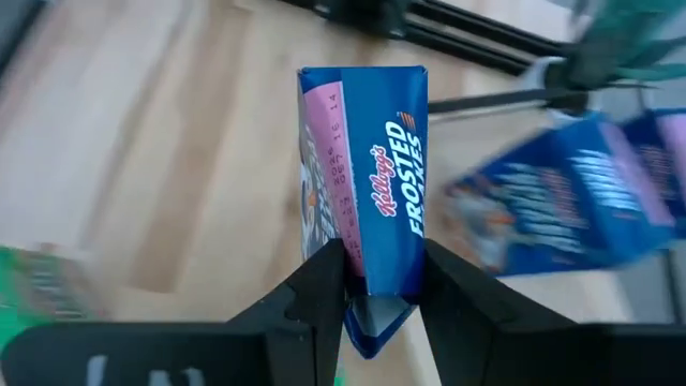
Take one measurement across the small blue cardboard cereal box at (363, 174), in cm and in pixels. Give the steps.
Real span ≈ 8.1 cm
Edge pixels: (362, 68), (365, 356)
Apparent span = √((365 − 362)² + (356 − 68)²) = 288 px
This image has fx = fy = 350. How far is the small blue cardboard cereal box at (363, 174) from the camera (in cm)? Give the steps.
Depth = focal length × real span ÷ apparent span = 350 × 8.1 ÷ 288 = 9.8 cm
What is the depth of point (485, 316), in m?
0.066
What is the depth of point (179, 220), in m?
0.369
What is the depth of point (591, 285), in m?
0.291
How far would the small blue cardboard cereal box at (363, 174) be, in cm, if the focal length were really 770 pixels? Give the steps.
Depth = focal length × real span ÷ apparent span = 770 × 8.1 ÷ 288 = 21.7 cm
